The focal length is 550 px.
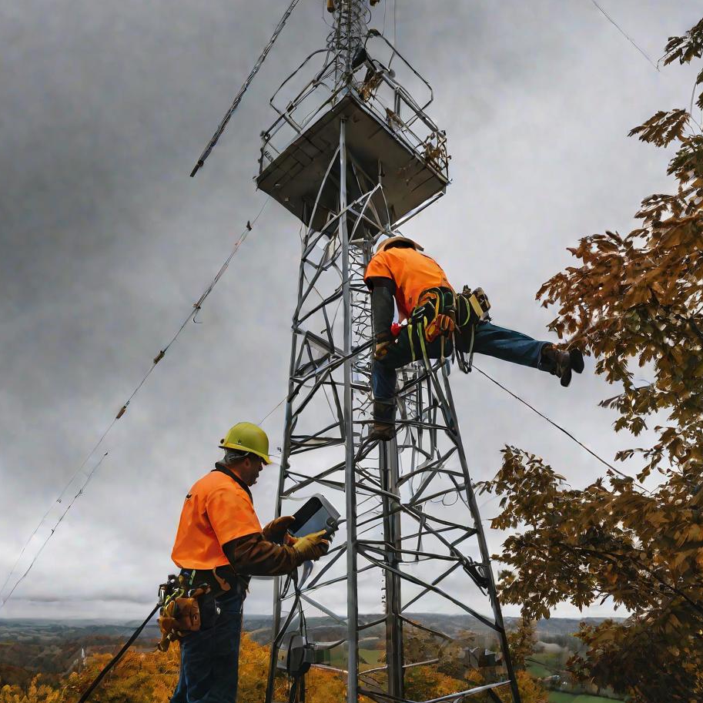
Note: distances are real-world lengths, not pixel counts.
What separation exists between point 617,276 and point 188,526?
3.77 meters

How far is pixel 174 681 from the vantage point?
9.23 metres

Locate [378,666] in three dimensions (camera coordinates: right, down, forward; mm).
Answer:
(331, 3869, 6852)

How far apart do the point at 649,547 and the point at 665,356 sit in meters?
2.28

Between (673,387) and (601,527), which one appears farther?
(601,527)

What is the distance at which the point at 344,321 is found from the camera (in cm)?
614

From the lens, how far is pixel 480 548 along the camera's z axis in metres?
5.41

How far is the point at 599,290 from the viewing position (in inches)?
185

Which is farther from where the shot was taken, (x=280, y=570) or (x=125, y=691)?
(x=125, y=691)

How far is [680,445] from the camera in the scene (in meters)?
5.42

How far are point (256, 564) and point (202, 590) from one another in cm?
42

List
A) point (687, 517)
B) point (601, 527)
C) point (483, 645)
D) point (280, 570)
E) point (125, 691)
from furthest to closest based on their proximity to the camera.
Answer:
point (125, 691), point (601, 527), point (483, 645), point (687, 517), point (280, 570)

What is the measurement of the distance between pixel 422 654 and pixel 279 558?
4.28 meters

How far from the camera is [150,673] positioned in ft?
30.3

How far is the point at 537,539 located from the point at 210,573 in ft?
15.7

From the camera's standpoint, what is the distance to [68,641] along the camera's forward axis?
9555 millimetres

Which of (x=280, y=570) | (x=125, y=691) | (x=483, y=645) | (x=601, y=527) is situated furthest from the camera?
(x=125, y=691)

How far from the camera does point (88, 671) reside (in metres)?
8.87

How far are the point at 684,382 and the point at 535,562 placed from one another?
3257 mm

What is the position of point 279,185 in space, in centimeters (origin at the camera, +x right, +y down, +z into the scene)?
(-115, -265, 877)

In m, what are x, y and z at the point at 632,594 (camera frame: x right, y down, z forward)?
(3.10, 2.68, 6.14)

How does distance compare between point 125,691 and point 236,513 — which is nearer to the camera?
point 236,513

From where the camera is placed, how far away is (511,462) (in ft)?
24.7
